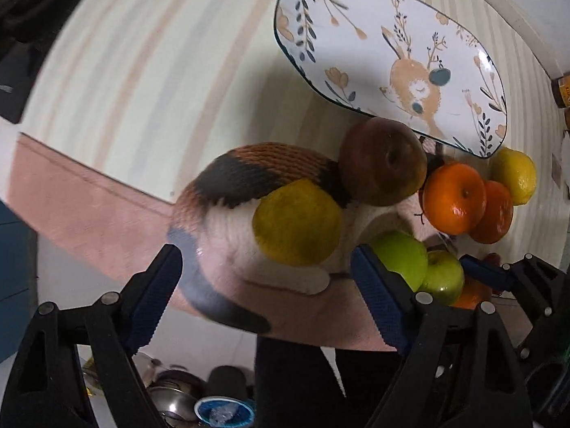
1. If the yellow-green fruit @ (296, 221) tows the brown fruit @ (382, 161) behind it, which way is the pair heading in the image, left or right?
left
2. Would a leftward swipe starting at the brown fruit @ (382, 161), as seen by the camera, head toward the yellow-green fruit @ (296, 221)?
yes
